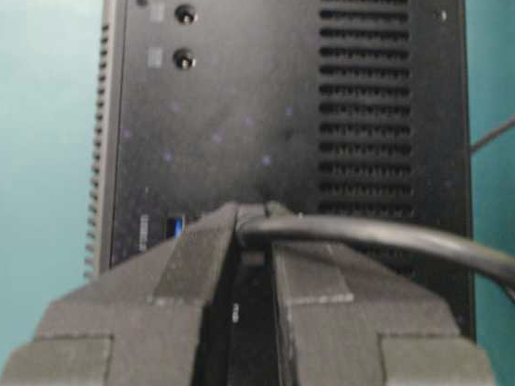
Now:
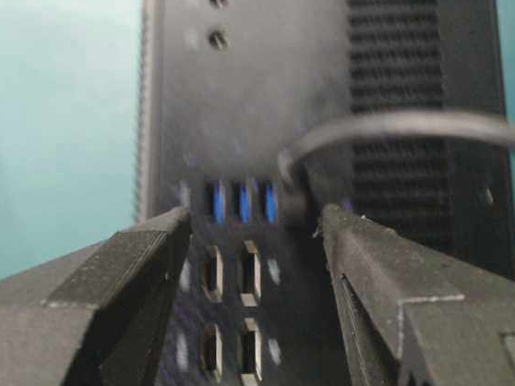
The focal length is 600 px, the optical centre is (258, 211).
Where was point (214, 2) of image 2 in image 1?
[180, 17]
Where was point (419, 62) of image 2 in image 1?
[388, 100]
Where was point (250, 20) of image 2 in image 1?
[219, 41]
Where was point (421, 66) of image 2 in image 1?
[390, 105]
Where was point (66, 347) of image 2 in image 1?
on the gripper
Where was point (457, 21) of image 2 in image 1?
[427, 60]
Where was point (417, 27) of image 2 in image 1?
[388, 63]
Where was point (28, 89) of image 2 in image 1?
out of view
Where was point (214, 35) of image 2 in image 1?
[179, 53]
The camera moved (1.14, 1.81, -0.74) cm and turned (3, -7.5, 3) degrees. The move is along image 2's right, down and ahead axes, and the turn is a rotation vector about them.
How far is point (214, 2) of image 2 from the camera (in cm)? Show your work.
Match in image 1: (180, 17)
Lens distortion: small
Without the rotation = (180, 17) rotated by (-3, 7.5, -3) degrees = (251, 55)
Parallax in y = 55 - 2 = 53 px
Pixels from centre = 55 - 211 = -156 px
Depth = (focal length × move down - pixels from centre × move ahead) / parallax = (600 × 1.81 - (-156) × (-0.74)) / 53 = (1086 - 115.44) / 53 = 970.56 / 53 = 18.3 cm
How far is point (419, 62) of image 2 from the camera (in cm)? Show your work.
Match in image 1: (388, 100)
Lens distortion: small
Without the rotation = (388, 100) rotated by (-3, 7.5, -3) degrees = (466, 120)
Parallax in y = 120 - 62 = 58 px
Pixels from centre = 120 - 211 = -91 px
Depth = (focal length × move down - pixels from centre × move ahead) / parallax = (600 × 1.81 - (-91) × (-0.74)) / 58 = (1086 - 67.34) / 58 = 1018.66 / 58 = 17.6 cm
